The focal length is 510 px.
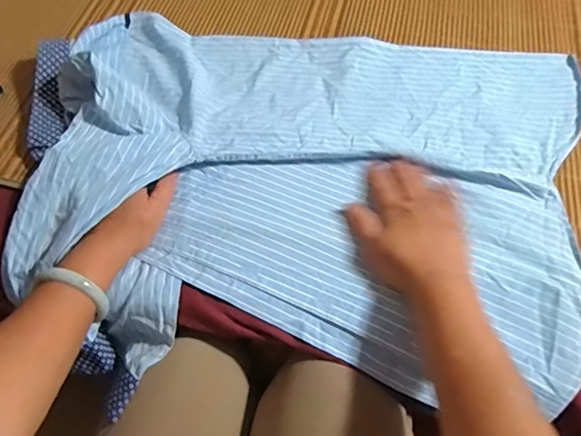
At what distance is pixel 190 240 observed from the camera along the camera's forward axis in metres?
0.533

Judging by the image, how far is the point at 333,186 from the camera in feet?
1.882

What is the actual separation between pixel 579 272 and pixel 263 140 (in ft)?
1.121

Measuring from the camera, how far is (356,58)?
680mm

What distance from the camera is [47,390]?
386 millimetres

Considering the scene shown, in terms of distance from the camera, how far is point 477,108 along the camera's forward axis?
651mm

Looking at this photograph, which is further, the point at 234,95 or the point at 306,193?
the point at 234,95

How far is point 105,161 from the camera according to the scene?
0.543 meters

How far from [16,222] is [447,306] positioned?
0.438 m

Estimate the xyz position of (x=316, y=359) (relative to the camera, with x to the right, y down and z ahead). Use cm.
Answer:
(2.4, 13.7, 49.3)

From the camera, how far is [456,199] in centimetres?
56.9

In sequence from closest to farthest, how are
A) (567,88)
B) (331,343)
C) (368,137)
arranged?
(331,343) < (368,137) < (567,88)

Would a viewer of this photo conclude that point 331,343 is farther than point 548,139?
No

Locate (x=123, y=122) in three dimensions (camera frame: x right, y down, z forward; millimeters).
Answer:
(-191, -109, 568)

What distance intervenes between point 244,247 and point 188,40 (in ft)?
1.106

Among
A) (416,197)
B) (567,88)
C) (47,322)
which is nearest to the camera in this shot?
(47,322)

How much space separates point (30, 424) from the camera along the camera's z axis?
0.363 metres

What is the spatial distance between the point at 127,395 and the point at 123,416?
0.81 inches

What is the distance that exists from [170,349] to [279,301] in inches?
4.90

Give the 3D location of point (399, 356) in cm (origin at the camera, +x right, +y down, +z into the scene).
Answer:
(10.0, 13.0, 48.8)

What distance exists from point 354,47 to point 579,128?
0.282 meters

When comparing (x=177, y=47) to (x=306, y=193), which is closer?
(x=306, y=193)

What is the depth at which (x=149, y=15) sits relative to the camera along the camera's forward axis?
27.10 inches
